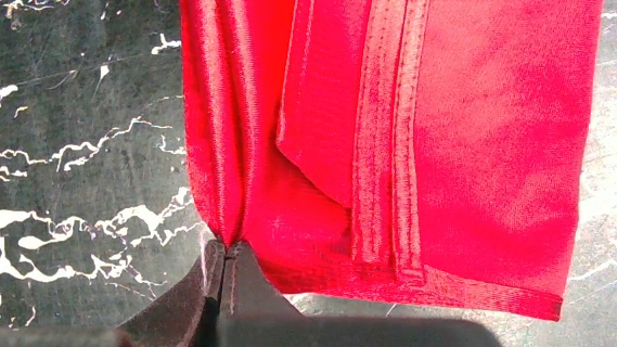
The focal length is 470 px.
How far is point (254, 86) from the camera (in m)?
0.151
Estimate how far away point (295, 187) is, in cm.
16.8
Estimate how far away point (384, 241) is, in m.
0.172
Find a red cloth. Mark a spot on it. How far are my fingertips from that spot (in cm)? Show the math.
Where the fingertips would meet: pixel (226, 251), depth ≈ 14.9 cm
Red cloth: pixel (389, 49), depth ≈ 16.9 cm
Ahead = object depth − fingertip depth = 16.9 − 14.9 = 2.0 cm
Right of the fingertips ≈ 5.8 cm
Down from the fingertips ≈ -7.0 cm
Straight-line distance = √(ahead² + right² + down²) = √(2.0² + 5.8² + (-7.0)²) = 9.3 cm
